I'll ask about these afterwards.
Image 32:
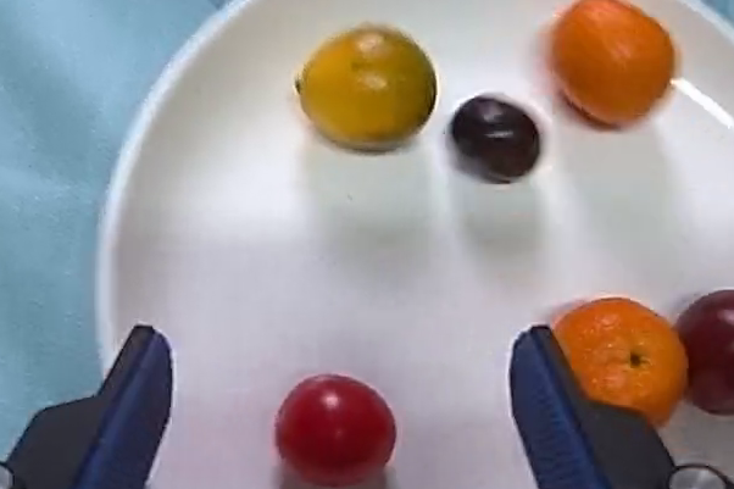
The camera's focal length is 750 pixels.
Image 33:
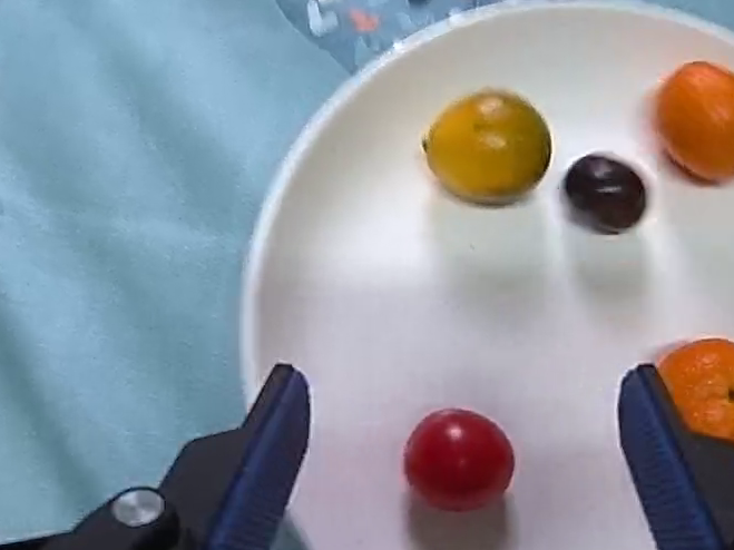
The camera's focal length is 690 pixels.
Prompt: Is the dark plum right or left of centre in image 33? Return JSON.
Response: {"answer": "right"}

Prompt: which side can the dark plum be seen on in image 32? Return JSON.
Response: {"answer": "right"}

